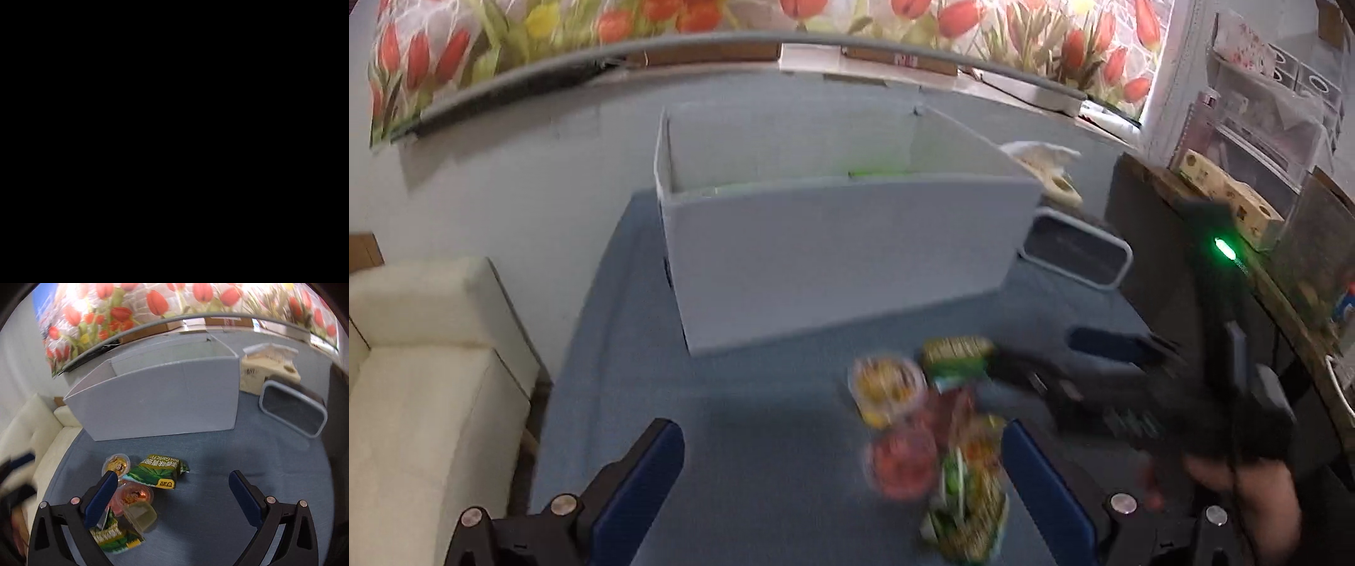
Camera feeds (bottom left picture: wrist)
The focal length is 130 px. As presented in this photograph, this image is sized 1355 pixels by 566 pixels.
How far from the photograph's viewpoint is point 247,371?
218mm

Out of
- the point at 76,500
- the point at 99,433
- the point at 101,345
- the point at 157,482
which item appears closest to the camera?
the point at 76,500

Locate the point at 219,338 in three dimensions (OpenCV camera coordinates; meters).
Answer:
(0.145, -0.288, 0.317)

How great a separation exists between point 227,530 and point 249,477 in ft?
0.240

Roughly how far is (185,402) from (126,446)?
131 millimetres

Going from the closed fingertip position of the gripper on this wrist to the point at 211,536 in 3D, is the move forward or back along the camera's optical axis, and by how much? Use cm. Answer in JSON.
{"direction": "back", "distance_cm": 1.8}

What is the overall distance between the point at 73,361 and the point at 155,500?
66.5 cm

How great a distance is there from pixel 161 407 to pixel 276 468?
18.4cm

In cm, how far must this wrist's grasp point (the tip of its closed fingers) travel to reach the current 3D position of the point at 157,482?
2.2

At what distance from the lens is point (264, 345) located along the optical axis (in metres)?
0.164

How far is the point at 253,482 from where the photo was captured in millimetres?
139

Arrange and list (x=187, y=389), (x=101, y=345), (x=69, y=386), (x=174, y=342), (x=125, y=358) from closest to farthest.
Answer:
1. (x=187, y=389)
2. (x=174, y=342)
3. (x=125, y=358)
4. (x=101, y=345)
5. (x=69, y=386)

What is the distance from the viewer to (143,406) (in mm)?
182

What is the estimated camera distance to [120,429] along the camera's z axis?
8.84 inches

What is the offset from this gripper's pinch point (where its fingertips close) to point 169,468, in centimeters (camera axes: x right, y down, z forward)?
(-0.4, 0.3, 1.9)

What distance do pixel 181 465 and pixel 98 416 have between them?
0.158 meters

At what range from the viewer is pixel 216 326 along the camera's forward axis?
0.340 m

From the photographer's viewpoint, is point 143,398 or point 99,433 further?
point 99,433

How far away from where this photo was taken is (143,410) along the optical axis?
0.615ft

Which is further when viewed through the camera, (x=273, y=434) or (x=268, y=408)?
(x=268, y=408)

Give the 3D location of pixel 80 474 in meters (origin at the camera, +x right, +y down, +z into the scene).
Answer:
(-0.177, 0.081, 0.207)

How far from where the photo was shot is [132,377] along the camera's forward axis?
0.482ft

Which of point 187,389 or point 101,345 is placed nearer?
point 187,389

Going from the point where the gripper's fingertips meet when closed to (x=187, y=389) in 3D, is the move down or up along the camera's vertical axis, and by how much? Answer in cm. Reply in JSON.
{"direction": "up", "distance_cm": 8.9}

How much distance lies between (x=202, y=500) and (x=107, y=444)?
0.202m

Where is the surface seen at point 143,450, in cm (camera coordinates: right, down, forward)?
(-4.8, 2.8, 21.7)

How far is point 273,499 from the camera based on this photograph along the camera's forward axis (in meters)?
0.061
